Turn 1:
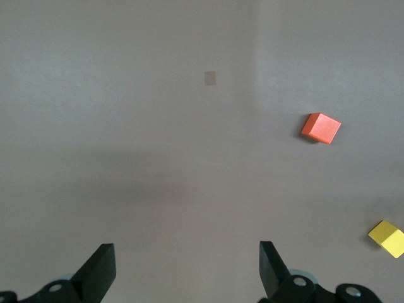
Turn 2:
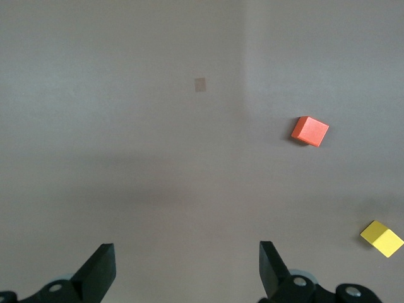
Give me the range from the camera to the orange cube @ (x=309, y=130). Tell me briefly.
Roughly 50.1 cm from the viewpoint.
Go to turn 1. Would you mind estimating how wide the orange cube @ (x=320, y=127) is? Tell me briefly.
The orange cube @ (x=320, y=127): about 6.5 cm.
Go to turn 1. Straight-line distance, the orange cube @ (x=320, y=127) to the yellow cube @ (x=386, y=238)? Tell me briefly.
Approximately 28.6 cm.
